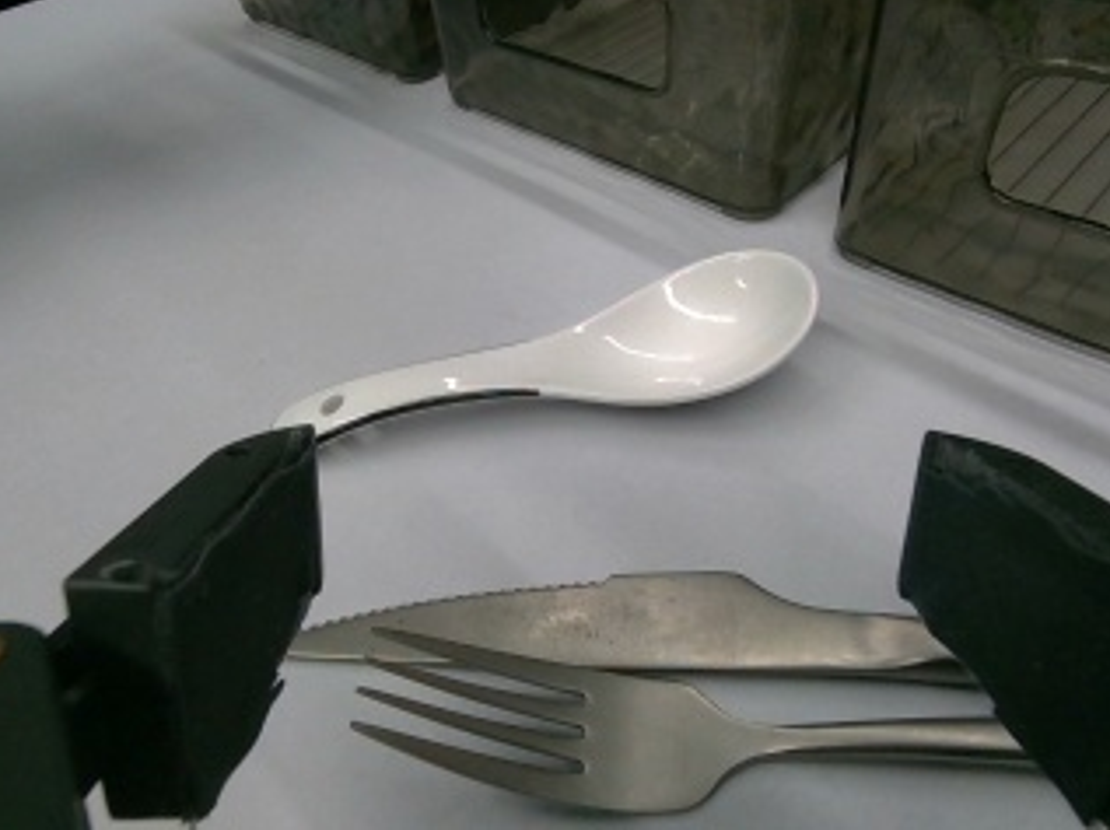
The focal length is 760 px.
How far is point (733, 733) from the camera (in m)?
0.13
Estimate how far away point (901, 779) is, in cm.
12.1
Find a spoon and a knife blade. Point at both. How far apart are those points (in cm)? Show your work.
Spoon: pixel (702, 330), depth ≈ 18.2 cm
Knife blade: pixel (642, 621), depth ≈ 14.4 cm
Gap across the image ≈ 6.2 cm
Depth gap = 18.2 - 14.4 = 3.8 cm
Straight-line distance = sqrt(gap across the image^2 + depth gap^2) = sqrt(6.2^2 + 3.8^2) = 7.3 cm
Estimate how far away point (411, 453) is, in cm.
18.2
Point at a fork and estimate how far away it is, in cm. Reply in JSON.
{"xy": [646, 747], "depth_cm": 12.9}
